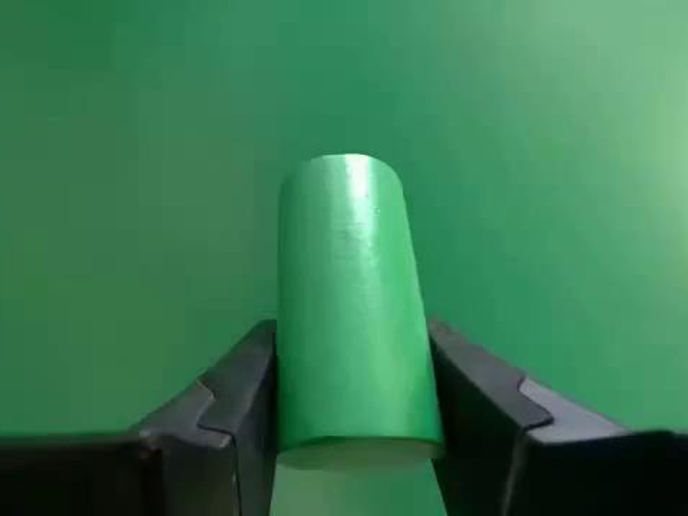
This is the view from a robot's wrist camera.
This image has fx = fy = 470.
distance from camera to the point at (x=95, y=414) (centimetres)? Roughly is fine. 20
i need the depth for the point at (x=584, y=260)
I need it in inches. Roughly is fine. 10
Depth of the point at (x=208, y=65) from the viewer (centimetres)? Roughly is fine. 23
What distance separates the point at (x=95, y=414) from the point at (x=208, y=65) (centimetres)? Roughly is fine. 18
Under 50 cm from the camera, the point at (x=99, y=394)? yes
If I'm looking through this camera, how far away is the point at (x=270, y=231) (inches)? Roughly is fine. 9
